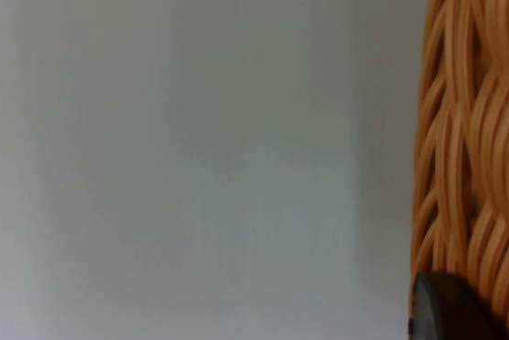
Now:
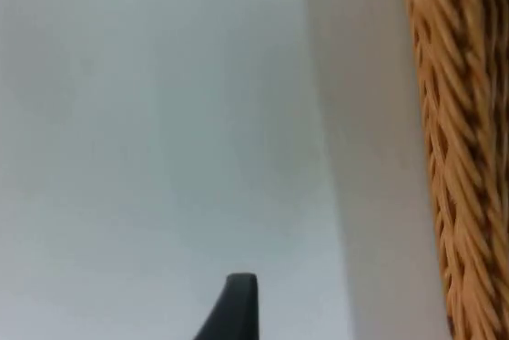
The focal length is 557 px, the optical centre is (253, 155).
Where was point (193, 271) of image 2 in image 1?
out of view
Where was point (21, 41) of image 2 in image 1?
out of view
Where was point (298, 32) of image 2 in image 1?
out of view
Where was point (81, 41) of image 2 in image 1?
out of view
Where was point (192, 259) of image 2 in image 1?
out of view
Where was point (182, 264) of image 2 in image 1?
out of view
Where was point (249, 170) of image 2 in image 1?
out of view
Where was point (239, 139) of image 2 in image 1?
out of view
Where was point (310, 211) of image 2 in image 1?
out of view
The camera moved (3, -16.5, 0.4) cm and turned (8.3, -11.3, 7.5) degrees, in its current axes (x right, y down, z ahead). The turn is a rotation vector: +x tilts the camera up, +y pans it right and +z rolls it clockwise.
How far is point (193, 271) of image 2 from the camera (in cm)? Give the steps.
Same point in image 1: out of view, so can't triangulate
Depth ≈ 24.1 cm
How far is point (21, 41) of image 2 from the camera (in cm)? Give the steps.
Same point in image 1: out of view, so can't triangulate
Depth ≈ 22.6 cm
